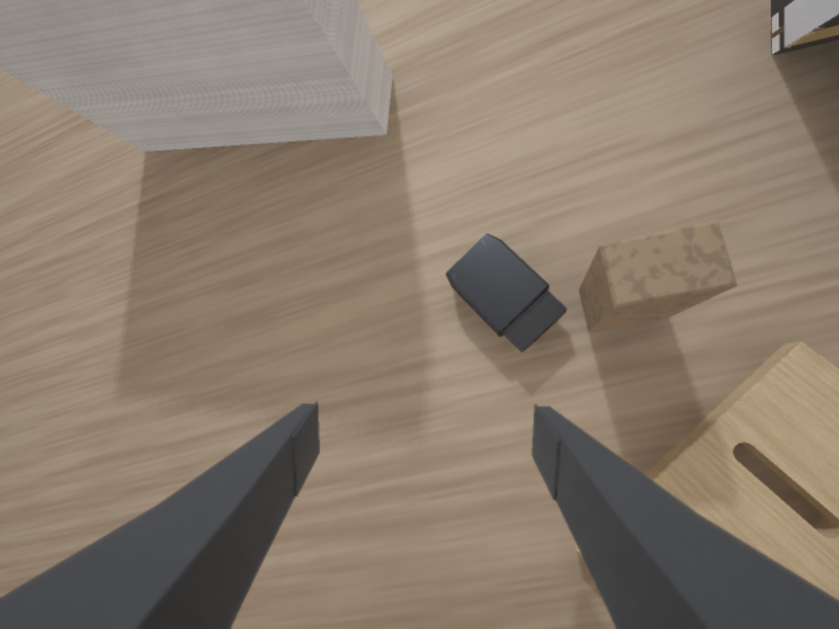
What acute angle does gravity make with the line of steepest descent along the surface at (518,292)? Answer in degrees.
~90 degrees
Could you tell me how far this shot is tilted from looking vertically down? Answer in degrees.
~18 degrees
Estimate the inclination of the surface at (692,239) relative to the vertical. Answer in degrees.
~90 degrees
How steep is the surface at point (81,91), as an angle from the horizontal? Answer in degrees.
~90 degrees
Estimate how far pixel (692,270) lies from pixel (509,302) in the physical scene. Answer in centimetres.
~6.7 centimetres
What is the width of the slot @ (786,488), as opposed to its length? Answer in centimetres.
~0.7 centimetres
